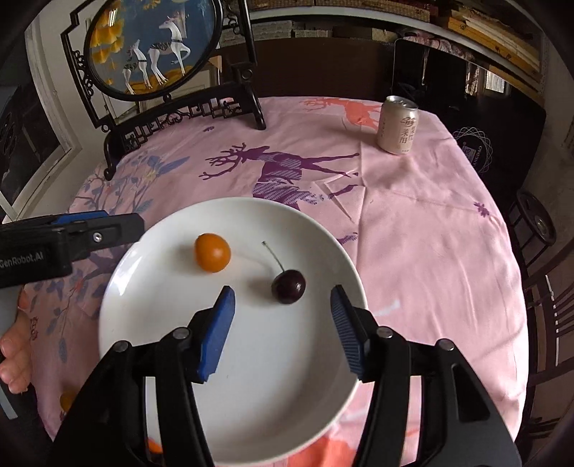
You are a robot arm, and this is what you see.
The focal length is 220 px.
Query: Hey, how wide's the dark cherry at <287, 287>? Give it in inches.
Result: about 1.2 in
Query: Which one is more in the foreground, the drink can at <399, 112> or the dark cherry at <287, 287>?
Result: the dark cherry
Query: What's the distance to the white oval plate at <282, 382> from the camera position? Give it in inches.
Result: about 5.9 in
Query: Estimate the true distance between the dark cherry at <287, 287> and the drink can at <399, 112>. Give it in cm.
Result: about 29.7 cm
